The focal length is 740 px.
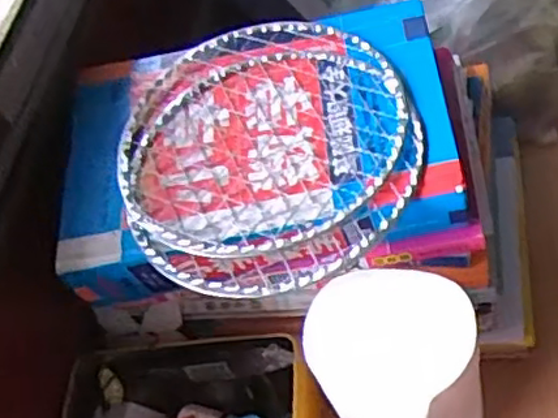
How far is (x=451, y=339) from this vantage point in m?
0.351

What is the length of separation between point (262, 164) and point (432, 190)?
95mm

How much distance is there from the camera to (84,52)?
585 millimetres

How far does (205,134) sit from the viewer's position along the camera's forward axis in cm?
43.8

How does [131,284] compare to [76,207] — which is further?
[76,207]

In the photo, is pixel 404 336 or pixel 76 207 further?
pixel 76 207

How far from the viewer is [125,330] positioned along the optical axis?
0.494 m

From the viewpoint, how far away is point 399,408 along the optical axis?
354mm

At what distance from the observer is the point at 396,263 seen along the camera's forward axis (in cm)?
41.9

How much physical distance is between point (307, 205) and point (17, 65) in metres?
0.186

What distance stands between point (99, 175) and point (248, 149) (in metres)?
0.115

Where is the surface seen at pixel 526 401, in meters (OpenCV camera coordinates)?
(0.162, 0.129, 0.464)

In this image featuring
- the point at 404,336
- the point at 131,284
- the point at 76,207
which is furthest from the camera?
the point at 76,207

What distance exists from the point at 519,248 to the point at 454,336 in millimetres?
157

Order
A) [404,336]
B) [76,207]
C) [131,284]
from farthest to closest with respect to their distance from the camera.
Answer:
[76,207], [131,284], [404,336]

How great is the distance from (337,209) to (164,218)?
0.091 m

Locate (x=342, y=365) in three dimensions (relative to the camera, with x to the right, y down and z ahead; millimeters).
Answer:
(32, 78, 369)

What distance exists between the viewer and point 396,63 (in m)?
0.428

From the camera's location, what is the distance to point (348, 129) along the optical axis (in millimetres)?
411

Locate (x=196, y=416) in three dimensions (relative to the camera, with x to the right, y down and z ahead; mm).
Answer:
(-46, 122, 453)

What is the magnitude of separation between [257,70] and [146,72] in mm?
68

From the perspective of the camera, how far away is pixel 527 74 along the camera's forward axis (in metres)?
0.549
